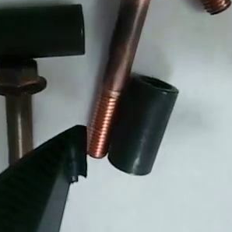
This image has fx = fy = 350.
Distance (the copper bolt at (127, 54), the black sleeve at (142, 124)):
1 inch
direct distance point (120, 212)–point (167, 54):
3 inches
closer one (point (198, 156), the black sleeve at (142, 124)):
The black sleeve at (142, 124)
